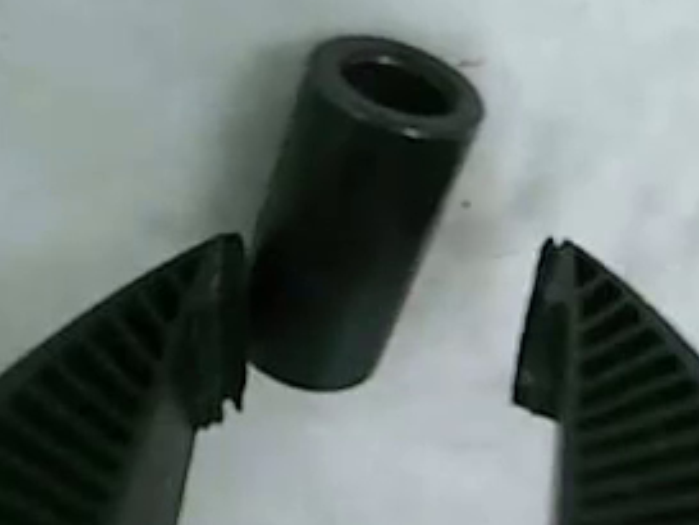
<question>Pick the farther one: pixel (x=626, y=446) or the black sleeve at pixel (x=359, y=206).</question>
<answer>The black sleeve at pixel (x=359, y=206)</answer>
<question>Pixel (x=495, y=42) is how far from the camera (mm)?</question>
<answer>130 mm</answer>
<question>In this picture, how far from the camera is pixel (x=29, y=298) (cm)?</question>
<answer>14 cm</answer>
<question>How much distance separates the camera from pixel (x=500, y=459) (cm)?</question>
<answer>16 cm</answer>
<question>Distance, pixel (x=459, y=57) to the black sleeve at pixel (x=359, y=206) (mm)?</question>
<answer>22 mm</answer>
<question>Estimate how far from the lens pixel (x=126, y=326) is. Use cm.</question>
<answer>12 cm</answer>
